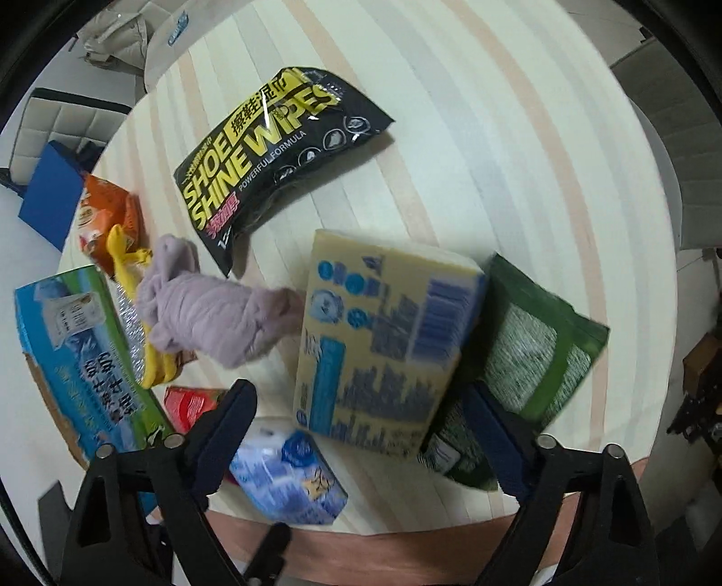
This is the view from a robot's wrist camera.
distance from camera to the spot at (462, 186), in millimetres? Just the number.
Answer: 133
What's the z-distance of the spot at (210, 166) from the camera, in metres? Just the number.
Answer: 0.140
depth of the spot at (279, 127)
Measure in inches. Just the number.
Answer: 4.7
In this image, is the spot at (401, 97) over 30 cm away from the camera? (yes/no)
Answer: no
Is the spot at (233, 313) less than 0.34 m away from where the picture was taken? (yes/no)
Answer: yes
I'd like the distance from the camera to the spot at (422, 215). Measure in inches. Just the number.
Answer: 5.6
